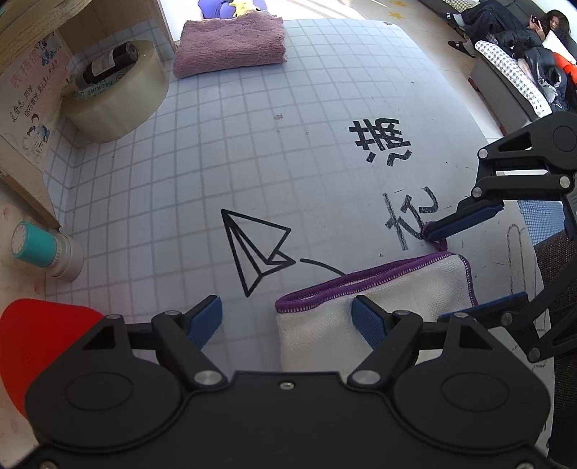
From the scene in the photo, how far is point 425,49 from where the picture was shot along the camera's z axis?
138.8 cm

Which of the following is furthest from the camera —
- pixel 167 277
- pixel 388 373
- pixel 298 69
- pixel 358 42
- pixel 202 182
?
pixel 358 42

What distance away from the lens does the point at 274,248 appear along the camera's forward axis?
0.572 ft

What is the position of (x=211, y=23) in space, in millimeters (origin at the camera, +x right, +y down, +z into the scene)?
(-88, -251, 233)

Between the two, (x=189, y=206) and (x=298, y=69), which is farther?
(x=298, y=69)

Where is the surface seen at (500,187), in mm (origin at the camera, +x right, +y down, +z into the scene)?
(127, -29, 120)

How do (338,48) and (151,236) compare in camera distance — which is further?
(338,48)

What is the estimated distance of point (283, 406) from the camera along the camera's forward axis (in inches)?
1.95

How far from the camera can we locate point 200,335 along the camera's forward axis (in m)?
0.12

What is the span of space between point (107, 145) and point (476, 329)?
301mm

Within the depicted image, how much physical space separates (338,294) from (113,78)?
25.6 centimetres

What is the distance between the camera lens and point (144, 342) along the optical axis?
84 millimetres

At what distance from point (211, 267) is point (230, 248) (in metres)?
0.02

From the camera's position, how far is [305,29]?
0.855 feet

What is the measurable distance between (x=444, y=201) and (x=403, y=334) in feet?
0.48

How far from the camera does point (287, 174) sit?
19.1cm

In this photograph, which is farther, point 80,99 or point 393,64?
point 393,64

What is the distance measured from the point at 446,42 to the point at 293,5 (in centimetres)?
129.4

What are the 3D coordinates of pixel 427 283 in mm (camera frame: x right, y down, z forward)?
(93, 31, 156)

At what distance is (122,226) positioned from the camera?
180mm

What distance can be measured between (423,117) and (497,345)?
22.2 centimetres

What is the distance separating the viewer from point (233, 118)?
0.687 feet

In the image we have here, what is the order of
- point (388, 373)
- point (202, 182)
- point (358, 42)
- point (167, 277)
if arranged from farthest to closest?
point (358, 42)
point (202, 182)
point (167, 277)
point (388, 373)
